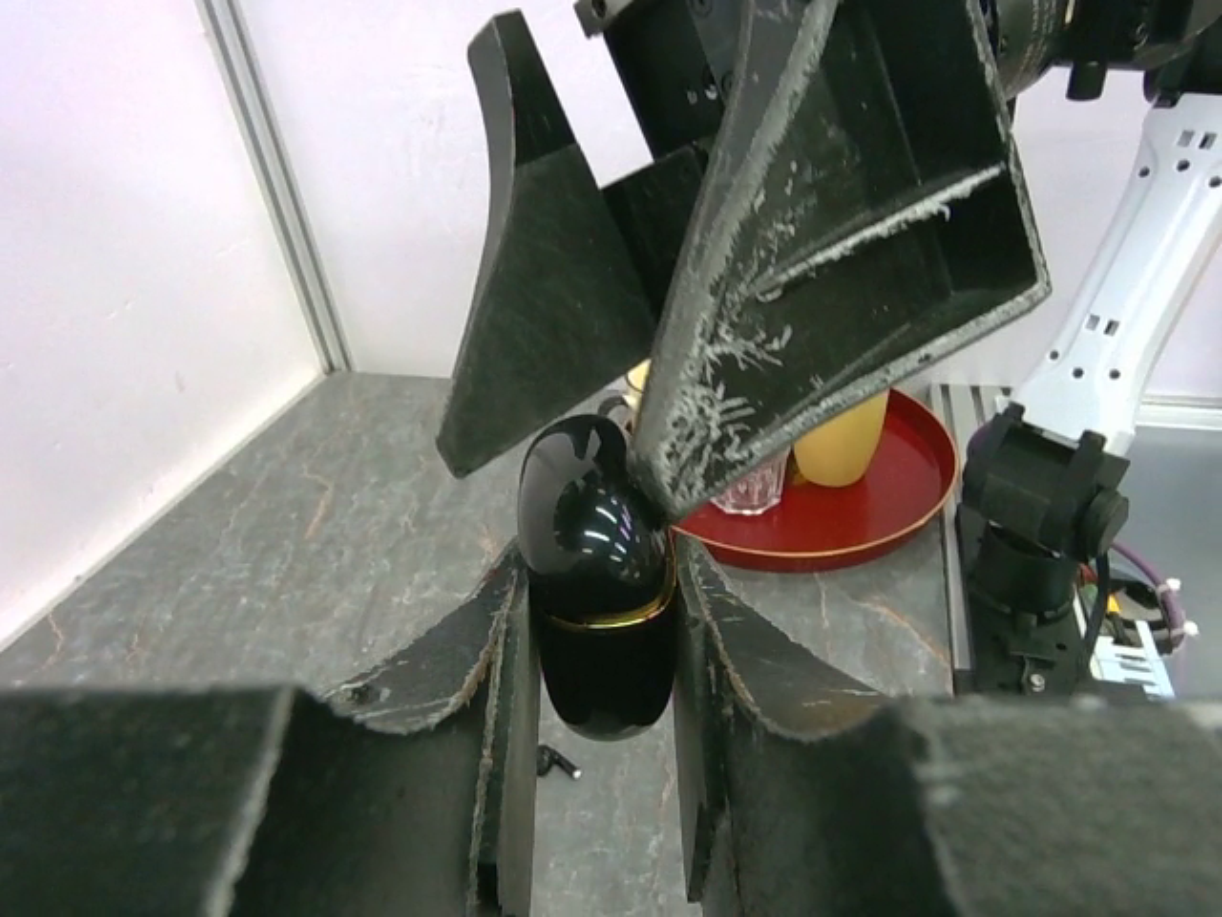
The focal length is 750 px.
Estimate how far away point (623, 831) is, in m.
0.423
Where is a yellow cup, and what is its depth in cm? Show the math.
Location: (833, 457)
Opposite edges: (803, 473), (882, 428)
Size in pixels = √((882 - 803)² + (473 - 428)²) = 91 px
Physical size ≈ 7.6 cm
Depth = focal length × physical size / size in pixels = 750 × 7.6 / 91 = 62.6 cm
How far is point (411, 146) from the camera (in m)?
0.789
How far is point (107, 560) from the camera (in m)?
0.663
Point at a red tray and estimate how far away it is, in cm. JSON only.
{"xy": [821, 526], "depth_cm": 61.9}
